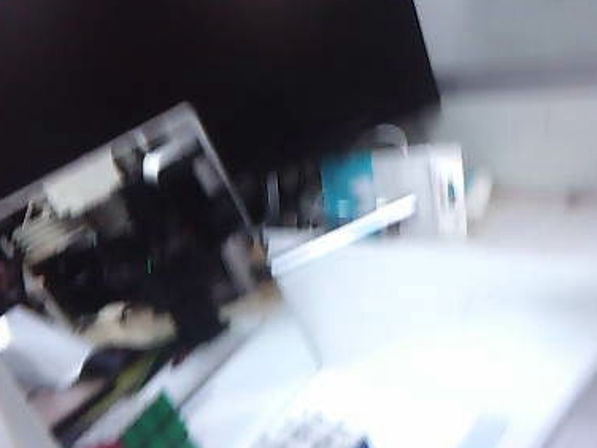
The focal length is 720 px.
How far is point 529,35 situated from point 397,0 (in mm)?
163

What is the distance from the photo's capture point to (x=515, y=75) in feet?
2.894

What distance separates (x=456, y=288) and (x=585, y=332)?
0.132 meters

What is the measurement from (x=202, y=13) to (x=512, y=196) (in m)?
0.398

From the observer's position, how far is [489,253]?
2.193 feet

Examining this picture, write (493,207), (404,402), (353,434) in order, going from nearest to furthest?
1. (353,434)
2. (404,402)
3. (493,207)

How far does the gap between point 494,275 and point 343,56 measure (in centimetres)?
34.2

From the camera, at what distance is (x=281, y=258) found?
759 mm

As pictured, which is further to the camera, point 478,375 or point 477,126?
point 477,126

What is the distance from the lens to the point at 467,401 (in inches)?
19.46

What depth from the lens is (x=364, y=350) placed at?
58.5 centimetres

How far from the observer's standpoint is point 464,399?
19.57 inches

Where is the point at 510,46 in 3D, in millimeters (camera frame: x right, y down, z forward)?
(259, -217, 871)

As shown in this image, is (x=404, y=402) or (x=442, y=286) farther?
(x=442, y=286)

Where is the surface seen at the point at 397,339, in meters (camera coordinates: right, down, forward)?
(0.081, 0.095, 0.585)

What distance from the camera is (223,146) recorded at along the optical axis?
787 mm

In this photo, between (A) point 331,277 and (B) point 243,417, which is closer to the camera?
(B) point 243,417

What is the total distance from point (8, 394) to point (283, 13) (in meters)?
0.499

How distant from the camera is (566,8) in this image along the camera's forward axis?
80.9 centimetres

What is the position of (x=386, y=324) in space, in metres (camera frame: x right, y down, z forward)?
(0.075, 0.086, 0.609)

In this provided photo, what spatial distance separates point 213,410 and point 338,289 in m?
0.178

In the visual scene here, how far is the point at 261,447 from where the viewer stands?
0.447 m

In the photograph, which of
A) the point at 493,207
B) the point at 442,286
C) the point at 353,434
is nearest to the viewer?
the point at 353,434
